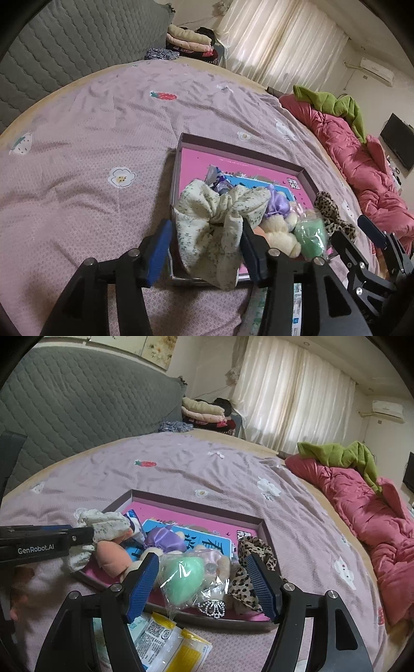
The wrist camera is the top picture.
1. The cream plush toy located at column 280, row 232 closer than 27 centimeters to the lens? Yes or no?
yes
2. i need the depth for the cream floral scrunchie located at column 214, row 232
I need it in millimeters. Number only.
126
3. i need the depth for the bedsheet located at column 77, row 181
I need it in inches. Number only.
6.0
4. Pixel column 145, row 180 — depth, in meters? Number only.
0.203
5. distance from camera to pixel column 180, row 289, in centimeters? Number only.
12.2
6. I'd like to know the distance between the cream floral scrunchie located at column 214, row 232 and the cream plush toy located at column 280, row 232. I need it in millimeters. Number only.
91
